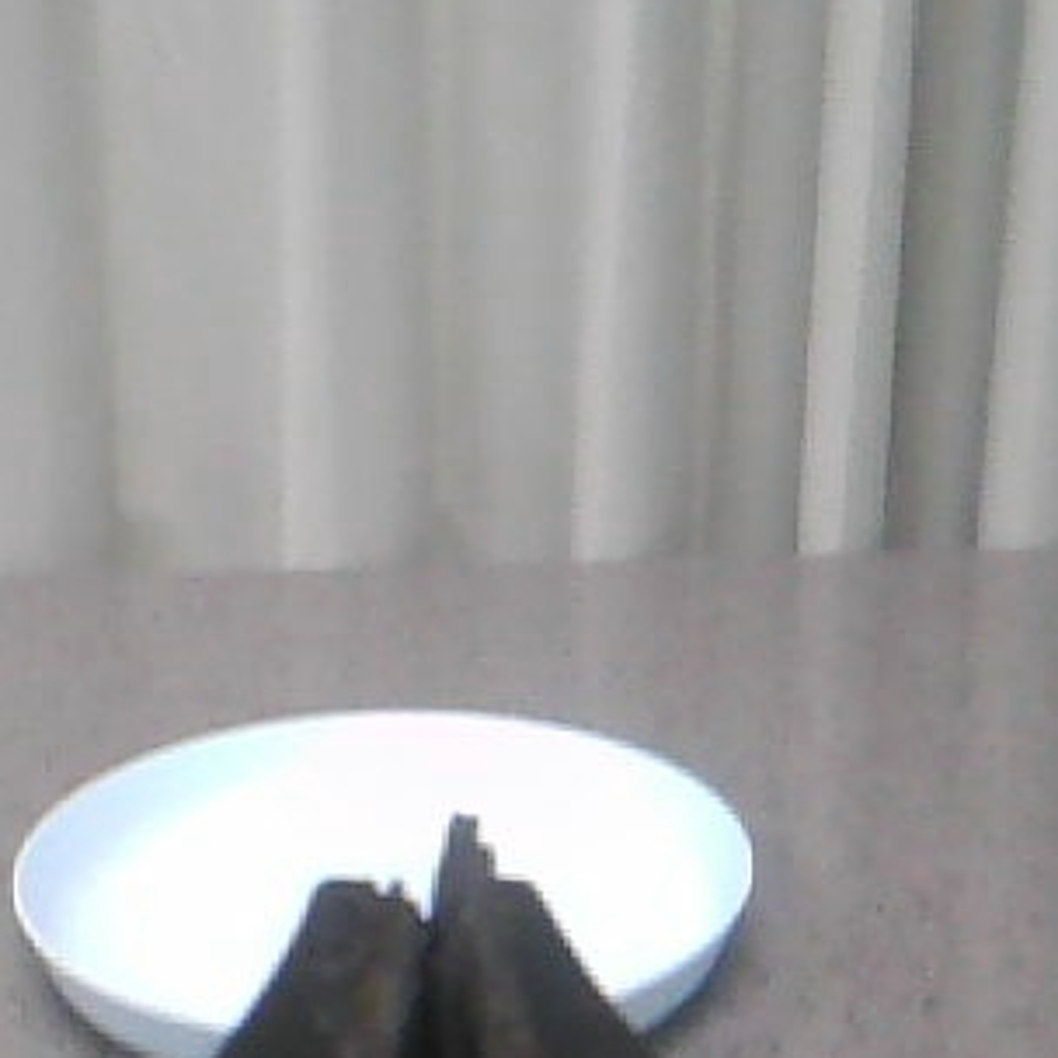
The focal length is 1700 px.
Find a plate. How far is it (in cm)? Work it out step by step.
Pixel: (165, 882)
Opposite edges: (19, 914), (751, 847)
Size in pixels = √((751 − 19)² + (914 − 847)²) = 735 px
Actual size ≈ 17.9 cm
Depth = focal length × actual size ÷ size in pixels = 1700 × 17.9 ÷ 735 = 41.4 cm
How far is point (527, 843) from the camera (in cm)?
47.7
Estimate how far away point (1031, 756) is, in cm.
53.9
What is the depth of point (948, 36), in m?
0.735
